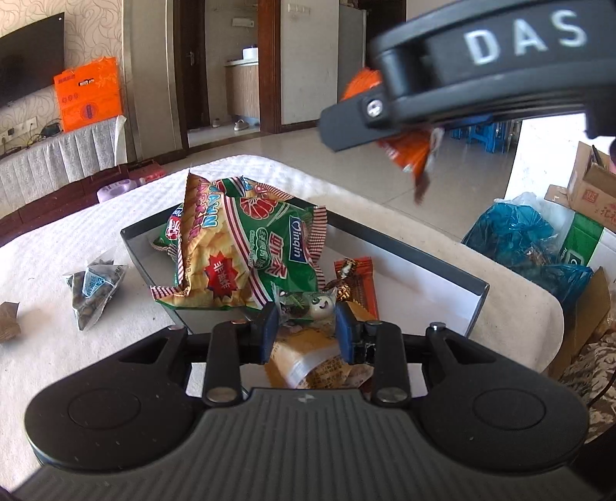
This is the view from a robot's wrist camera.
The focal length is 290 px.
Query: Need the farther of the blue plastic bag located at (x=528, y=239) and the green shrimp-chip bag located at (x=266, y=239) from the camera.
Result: blue plastic bag
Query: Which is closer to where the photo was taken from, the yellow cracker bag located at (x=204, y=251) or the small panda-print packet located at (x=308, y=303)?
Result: small panda-print packet
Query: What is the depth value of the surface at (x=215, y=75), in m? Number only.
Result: 3.057
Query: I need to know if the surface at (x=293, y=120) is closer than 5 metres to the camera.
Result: Yes.
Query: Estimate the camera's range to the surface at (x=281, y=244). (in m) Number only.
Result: 0.199
